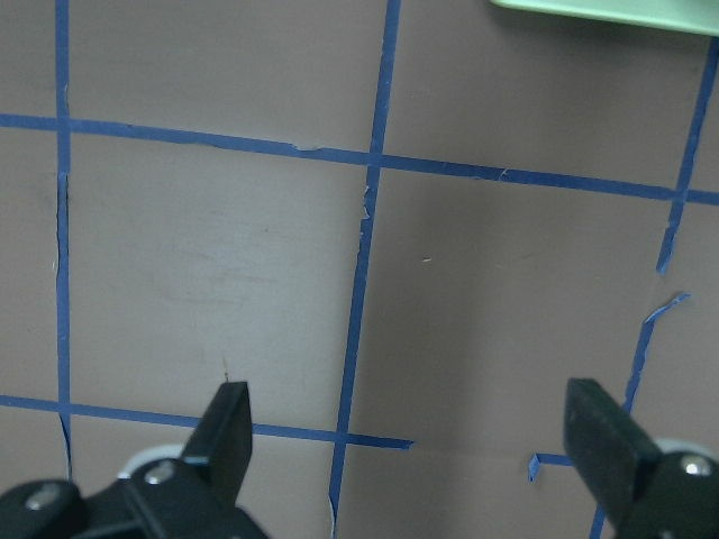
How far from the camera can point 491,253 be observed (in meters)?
0.41

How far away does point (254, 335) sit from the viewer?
42.7 centimetres

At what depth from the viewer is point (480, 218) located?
0.41m

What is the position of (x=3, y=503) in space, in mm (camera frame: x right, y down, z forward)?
(-64, 41, 91)

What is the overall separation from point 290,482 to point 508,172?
12.54 inches

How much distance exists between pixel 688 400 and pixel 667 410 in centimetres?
1.9

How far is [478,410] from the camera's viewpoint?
443 millimetres

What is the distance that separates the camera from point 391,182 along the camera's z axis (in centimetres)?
40.0

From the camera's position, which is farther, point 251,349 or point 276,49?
point 251,349

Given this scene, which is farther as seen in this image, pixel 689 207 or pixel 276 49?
pixel 689 207

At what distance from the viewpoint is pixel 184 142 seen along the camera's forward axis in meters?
0.39

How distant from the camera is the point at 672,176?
1.310ft

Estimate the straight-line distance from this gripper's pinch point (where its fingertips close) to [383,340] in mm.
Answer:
271

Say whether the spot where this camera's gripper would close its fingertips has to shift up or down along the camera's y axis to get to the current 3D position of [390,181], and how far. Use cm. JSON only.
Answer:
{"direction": "up", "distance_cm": 10.4}

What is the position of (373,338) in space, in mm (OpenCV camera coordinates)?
(4, 58, 428)

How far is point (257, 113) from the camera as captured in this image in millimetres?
389

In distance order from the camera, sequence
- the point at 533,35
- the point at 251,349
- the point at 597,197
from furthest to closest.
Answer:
the point at 251,349 → the point at 597,197 → the point at 533,35

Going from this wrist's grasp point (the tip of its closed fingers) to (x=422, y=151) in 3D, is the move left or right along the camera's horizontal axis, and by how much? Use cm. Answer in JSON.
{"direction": "right", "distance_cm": 2.9}

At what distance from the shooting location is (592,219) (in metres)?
0.41

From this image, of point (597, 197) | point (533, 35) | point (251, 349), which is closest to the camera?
point (533, 35)

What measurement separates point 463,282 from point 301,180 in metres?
0.15

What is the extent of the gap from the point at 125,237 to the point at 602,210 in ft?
1.22

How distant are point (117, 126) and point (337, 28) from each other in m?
0.18

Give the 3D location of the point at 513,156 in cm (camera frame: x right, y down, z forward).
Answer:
(10.9, -8.4, 39.6)

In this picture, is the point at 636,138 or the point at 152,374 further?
the point at 152,374

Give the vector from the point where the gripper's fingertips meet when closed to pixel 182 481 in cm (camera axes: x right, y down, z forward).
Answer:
(-4.6, 0.1, -6.2)

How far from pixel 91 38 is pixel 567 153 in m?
0.36
